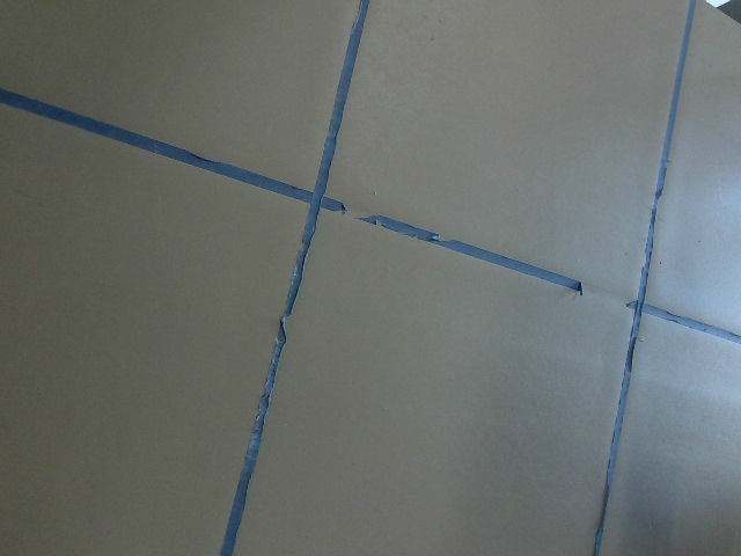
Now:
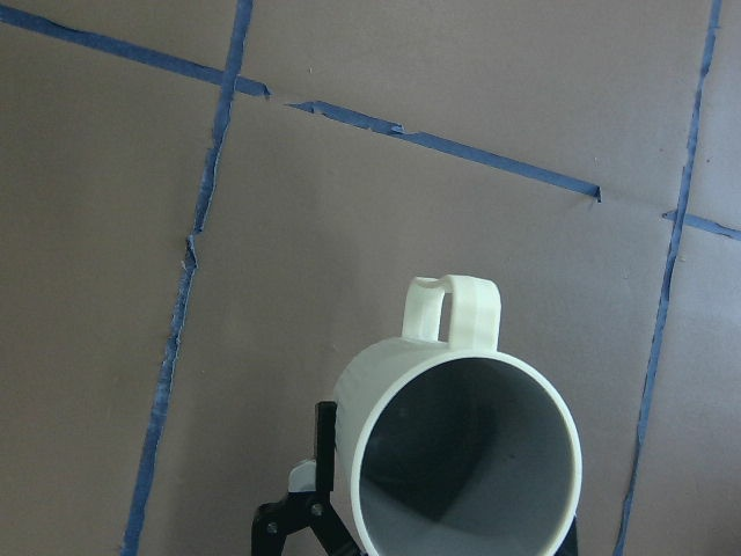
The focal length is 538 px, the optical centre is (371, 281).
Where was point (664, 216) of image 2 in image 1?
[627, 305]
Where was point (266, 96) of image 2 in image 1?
[343, 211]
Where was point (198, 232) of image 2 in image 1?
[289, 315]
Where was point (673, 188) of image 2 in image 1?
[634, 284]
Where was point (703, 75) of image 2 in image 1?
[657, 197]
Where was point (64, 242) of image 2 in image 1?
[190, 322]
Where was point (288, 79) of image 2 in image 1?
[359, 199]
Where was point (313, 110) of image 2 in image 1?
[375, 222]
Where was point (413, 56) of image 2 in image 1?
[449, 182]
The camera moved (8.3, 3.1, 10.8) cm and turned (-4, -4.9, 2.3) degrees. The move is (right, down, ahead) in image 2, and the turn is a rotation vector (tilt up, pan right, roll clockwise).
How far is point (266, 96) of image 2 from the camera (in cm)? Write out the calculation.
In image 1: (343, 211)
Lens distortion: small
Without the rotation = (343, 211) rotated by (4, 4.9, -2.3) degrees = (385, 173)
Shift in x = 385 - 266 = 119 px
Pixels from centre = 385 - 371 = 14 px
Depth = (focal length * move right - pixels from centre * move ahead) / shift = (538 * 8.3 - 14 * 10.8) / 119 = (4465.4 - 151.2) / 119 = 4314.2 / 119 = 36.3 cm
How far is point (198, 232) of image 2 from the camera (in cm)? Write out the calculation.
In image 1: (289, 315)
Lens distortion: small
Without the rotation = (289, 315) rotated by (4, 4.9, -2.3) degrees = (336, 280)
Shift in x = 336 - 198 = 138 px
Pixels from centre = 336 - 371 = -35 px
Depth = (focal length * move right - pixels from centre * move ahead) / shift = (538 * 8.3 - (-35) * 10.8) / 138 = (4465.4 - (-378)) / 138 = 4843.4 / 138 = 35.1 cm
